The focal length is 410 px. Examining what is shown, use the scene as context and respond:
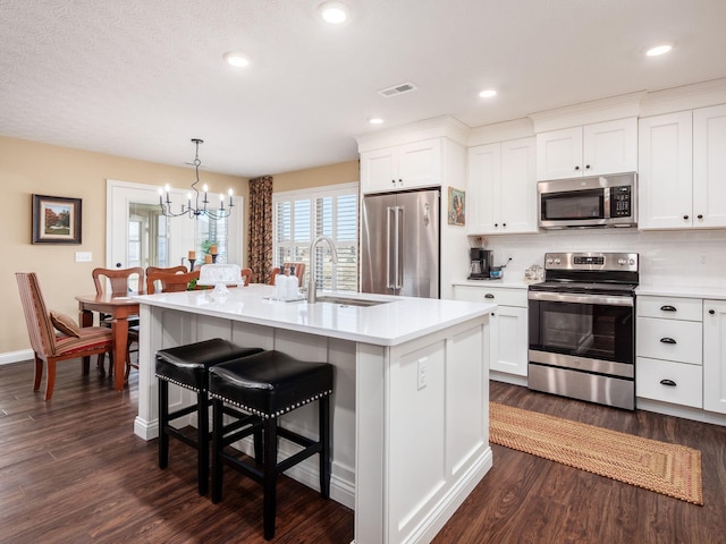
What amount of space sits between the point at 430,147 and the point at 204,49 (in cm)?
215

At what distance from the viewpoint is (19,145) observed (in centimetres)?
443

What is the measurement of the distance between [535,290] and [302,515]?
2586 mm

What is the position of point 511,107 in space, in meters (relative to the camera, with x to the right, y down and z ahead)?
(1.28, -1.43, 3.55)

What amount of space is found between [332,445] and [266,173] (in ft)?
17.0

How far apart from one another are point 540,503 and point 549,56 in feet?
8.61

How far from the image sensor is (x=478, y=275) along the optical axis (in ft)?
13.5

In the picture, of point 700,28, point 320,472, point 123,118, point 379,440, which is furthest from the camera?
point 123,118

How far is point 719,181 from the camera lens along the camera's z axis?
304 cm

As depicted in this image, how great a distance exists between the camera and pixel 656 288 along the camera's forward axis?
3.25 meters

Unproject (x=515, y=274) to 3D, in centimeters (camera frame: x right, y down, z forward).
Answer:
(156, 3, 420)

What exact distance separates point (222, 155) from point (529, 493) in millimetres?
4856

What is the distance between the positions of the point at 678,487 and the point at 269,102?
3.72 metres

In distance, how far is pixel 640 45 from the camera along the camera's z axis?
2.50m

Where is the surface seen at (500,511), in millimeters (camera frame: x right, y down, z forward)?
(642, 1117, 1908)

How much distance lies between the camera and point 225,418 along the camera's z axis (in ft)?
8.38

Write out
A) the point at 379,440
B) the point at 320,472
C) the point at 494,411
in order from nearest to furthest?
the point at 379,440, the point at 320,472, the point at 494,411

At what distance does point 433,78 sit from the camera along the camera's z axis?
9.78 ft

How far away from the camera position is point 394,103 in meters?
3.46

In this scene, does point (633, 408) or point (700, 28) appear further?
point (633, 408)

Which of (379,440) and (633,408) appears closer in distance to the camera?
(379,440)

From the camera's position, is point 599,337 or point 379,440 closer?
point 379,440

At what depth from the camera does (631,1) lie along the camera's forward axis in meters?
2.07
